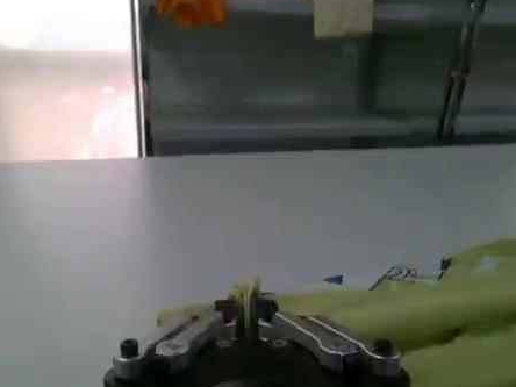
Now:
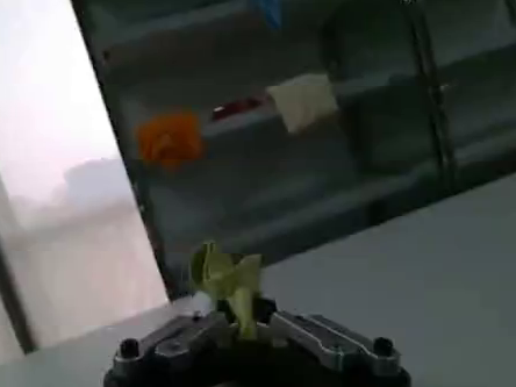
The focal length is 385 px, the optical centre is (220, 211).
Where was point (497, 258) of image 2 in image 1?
[499, 200]
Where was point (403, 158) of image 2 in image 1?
[403, 108]
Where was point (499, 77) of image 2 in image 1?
out of view
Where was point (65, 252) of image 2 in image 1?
[37, 90]
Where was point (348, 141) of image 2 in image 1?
[359, 71]
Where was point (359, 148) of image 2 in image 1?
[367, 82]
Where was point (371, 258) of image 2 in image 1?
[377, 171]
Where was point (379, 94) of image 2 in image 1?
[408, 33]
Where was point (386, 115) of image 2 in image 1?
[405, 58]
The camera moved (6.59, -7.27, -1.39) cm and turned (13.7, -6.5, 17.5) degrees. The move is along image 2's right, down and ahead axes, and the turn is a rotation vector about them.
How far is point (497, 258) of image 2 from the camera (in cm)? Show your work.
Match in image 1: (499, 200)
Lens distortion: small
Corrected for the turn = (499, 200) rotated by (-13.7, 6.5, -17.5) degrees = (566, 196)
Shift in x = 566 − 497 = 69 px
Pixels from centre = 566 − 220 = 346 px
Depth = (focal length × move right − pixels from centre × move ahead) ÷ shift = (385 × 6.59 − 346 × (-1.39)) ÷ 69 = (2537.15 − (-480.94)) ÷ 69 = 3018.09 ÷ 69 = 43.7 cm
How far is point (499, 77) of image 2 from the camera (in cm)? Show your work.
Match in image 1: out of view, so can't triangulate
Estimated depth ≈ 186.3 cm
